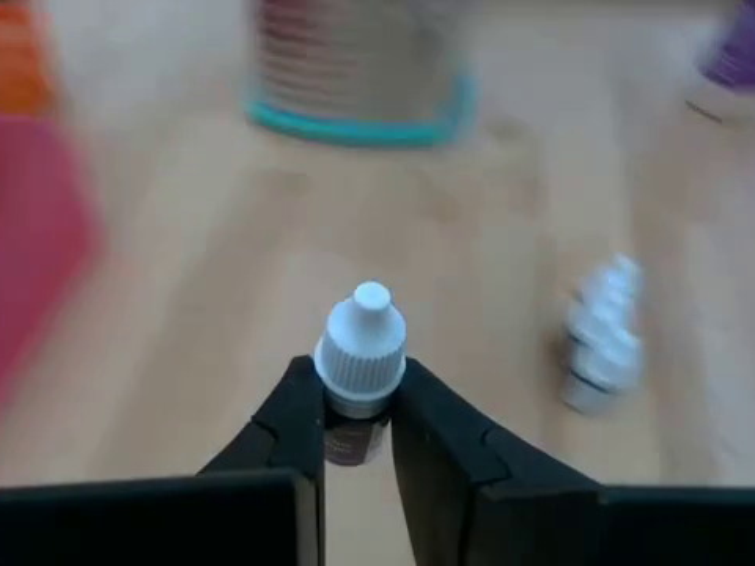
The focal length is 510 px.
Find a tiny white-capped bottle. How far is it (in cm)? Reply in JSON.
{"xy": [362, 337], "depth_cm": 8.4}
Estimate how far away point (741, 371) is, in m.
0.229
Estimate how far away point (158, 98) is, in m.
0.378
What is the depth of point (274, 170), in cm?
32.4
